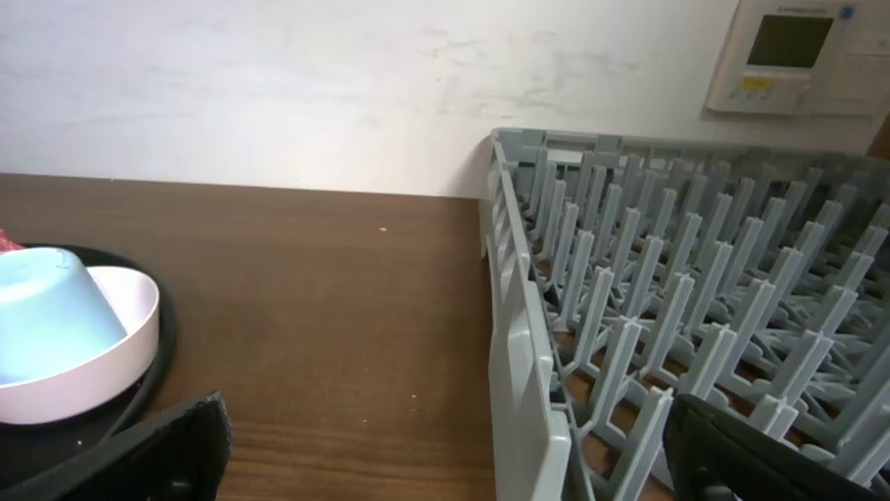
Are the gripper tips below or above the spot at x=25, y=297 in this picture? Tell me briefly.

In the picture, the gripper tips are below the spot at x=25, y=297.

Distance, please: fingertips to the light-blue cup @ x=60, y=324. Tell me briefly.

Something like 0.282m.

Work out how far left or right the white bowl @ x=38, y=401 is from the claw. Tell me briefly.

0.233m to the left or so.

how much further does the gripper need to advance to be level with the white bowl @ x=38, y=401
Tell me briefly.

Around 0.125m to go.

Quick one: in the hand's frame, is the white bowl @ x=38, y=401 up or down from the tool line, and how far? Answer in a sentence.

You'd move 0.116m down.

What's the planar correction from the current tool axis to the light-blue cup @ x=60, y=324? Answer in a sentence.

Shift 0.226m to the left and 0.080m down.

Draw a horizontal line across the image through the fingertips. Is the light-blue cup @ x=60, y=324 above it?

Yes.

